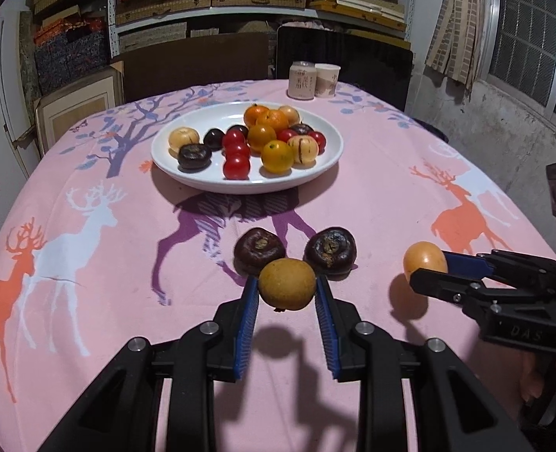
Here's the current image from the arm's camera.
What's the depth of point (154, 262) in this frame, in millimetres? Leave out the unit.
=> 195
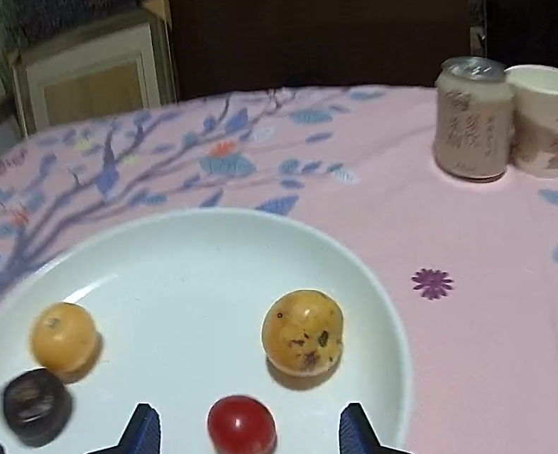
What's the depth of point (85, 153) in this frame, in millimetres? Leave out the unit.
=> 507
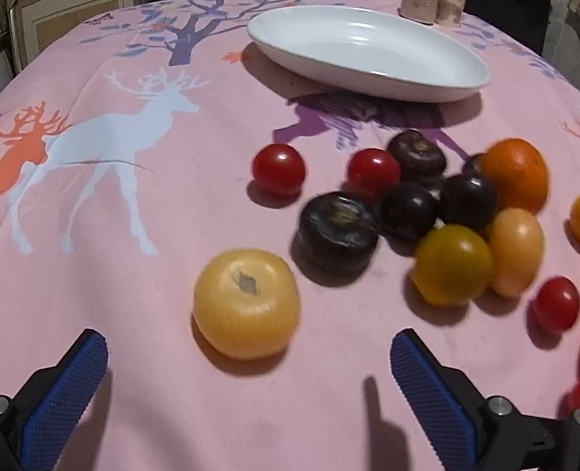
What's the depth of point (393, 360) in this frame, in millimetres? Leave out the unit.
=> 110
